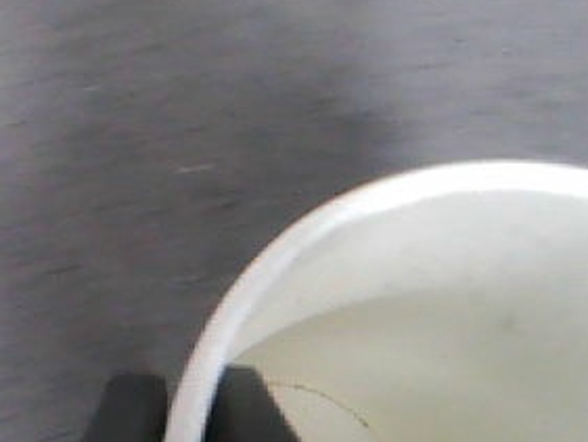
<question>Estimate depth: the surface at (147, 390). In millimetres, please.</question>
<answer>110 mm.</answer>
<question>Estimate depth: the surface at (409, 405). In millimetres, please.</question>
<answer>172 mm.</answer>
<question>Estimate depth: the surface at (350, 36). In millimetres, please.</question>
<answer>301 mm.</answer>
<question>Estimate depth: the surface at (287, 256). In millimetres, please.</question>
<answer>104 mm.</answer>
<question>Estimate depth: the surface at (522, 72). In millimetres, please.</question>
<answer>304 mm.</answer>
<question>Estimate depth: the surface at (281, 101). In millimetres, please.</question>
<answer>292 mm.</answer>
